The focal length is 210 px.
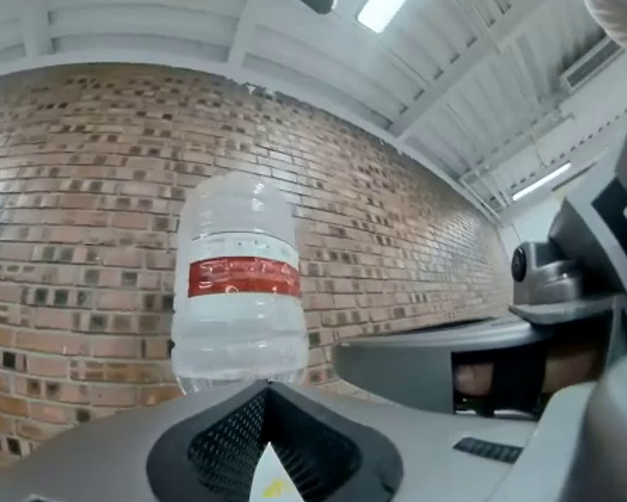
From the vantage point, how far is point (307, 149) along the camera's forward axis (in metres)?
1.24

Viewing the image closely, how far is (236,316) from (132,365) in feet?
1.20

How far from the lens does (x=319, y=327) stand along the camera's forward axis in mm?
683

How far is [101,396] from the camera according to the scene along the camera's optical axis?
0.26 m

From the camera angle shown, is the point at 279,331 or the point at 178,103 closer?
the point at 279,331

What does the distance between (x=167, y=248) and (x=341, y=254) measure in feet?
2.20

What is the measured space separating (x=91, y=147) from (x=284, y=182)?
2.736 feet

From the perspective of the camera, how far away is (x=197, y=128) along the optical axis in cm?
84.8

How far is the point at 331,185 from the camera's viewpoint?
3.807ft

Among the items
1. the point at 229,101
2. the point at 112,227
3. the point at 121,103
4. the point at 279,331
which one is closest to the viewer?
the point at 279,331

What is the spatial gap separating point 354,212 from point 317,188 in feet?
0.77

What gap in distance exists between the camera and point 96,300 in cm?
35.0

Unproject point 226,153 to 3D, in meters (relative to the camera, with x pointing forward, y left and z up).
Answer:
(0.857, 0.375, 0.447)

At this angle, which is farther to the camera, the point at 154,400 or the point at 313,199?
the point at 313,199

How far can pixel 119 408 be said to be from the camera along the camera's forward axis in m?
0.28

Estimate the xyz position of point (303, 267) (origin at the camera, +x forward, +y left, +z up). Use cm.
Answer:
(77.1, 3.5, -5.8)

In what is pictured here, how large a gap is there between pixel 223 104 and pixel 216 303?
51.85 inches

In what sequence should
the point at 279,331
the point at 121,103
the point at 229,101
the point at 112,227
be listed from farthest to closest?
the point at 229,101
the point at 121,103
the point at 112,227
the point at 279,331

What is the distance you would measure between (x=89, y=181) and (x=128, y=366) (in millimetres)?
626

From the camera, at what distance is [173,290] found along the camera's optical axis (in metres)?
0.48

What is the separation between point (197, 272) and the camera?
11.47 inches

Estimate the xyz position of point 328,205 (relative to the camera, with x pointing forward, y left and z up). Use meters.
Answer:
(1.047, -0.078, 0.224)

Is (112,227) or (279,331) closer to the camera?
(279,331)
